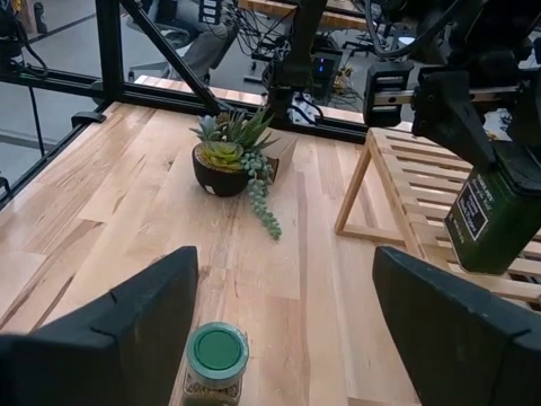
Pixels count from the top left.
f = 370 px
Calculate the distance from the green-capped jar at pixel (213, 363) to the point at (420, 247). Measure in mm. 179
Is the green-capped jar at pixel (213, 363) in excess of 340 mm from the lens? No
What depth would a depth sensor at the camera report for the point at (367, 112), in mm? 302
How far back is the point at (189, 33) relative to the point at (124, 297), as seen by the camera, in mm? 2148
